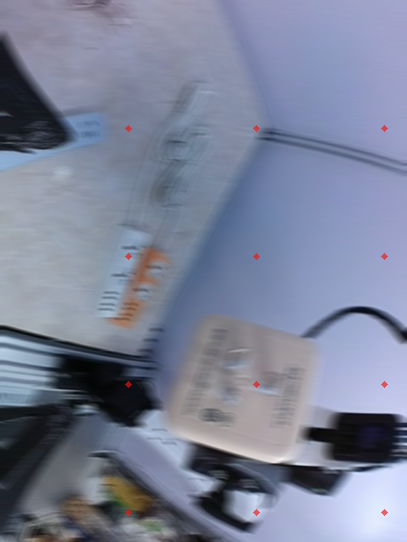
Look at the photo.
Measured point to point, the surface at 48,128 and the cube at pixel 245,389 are 0.117 m apart.
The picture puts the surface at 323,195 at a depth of 0.722 m.
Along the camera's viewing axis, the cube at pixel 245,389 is 0.109 m out.
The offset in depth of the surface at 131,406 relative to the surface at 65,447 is -0.087 m.
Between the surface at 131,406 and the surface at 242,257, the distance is 0.446 m.
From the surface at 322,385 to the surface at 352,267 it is 0.275 m.
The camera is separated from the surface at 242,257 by 0.748 m.
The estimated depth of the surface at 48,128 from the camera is 0.080 m.
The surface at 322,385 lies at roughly 0.569 m from the camera.
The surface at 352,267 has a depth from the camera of 0.634 m.
